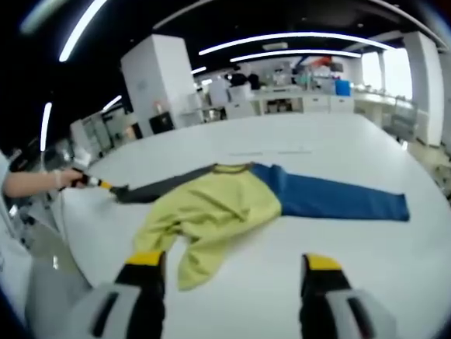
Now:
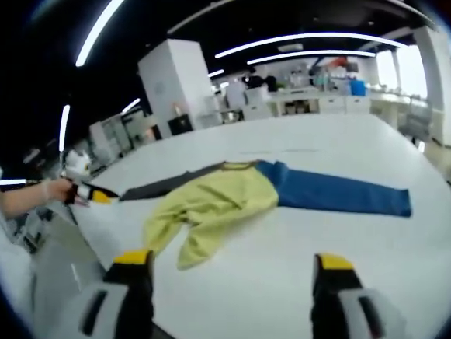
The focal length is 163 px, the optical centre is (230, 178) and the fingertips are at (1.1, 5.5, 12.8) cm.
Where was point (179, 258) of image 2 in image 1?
[178, 277]
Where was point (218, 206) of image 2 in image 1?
[216, 216]
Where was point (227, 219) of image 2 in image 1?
[230, 233]
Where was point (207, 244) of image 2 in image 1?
[209, 261]
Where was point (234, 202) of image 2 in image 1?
[234, 212]
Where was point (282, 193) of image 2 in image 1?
[284, 202]
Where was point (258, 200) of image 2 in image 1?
[261, 210]
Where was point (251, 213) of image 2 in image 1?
[255, 225]
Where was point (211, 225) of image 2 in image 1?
[212, 241]
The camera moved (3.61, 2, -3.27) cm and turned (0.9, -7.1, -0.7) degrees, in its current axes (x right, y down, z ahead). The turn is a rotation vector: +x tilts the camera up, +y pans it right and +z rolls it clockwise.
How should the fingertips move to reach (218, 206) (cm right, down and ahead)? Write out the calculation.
In image 1: (216, 216)
Lens distortion: small
Without the rotation = (216, 216) rotated by (-0.9, 7.1, 0.7) degrees = (236, 219)
Shift in x = 236 - 218 = 18 px
Pixels from centre = 236 - 230 = 6 px
Depth = (focal length * move right - pixels from centre * move ahead) / shift = (163 * 3.61 - 6 * (-3.27)) / 18 = (588.43 - (-19.62)) / 18 = 608.05 / 18 = 33.8 cm
Right of the camera = (x - centre x) * depth / focal length = (218 - 230) * 33.8 / 163 = -2.5 cm
Down from the camera = (y - centre y) * depth / focal length = (206 - 178) * 33.8 / 163 = 5.8 cm
From the fingertips = (right, down, depth) - fingertips = (-2.5, 5.8, 33.8) - (1.1, 5.5, 12.8) = (-3.6, 0.3, 21.0) cm
Would the fingertips close on that exact spot? no
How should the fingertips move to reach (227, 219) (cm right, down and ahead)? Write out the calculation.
In image 1: (230, 233)
Lens distortion: small
Without the rotation = (230, 233) rotated by (-0.9, 7.1, 0.7) degrees = (250, 236)
Shift in x = 250 - 227 = 23 px
Pixels from centre = 250 - 230 = 20 px
Depth = (focal length * move right - pixels from centre * move ahead) / shift = (163 * 3.61 - 20 * (-3.27)) / 23 = (588.43 - (-65.4)) / 23 = 653.83 / 23 = 28.4 cm
Right of the camera ~ -0.5 cm
Down from the camera ~ 7.4 cm
From the fingertips = (right, down, depth) - fingertips = (-0.5, 7.4, 28.4) - (1.1, 5.5, 12.8) = (-1.6, 1.9, 15.6) cm
Would the fingertips close on that exact spot? no
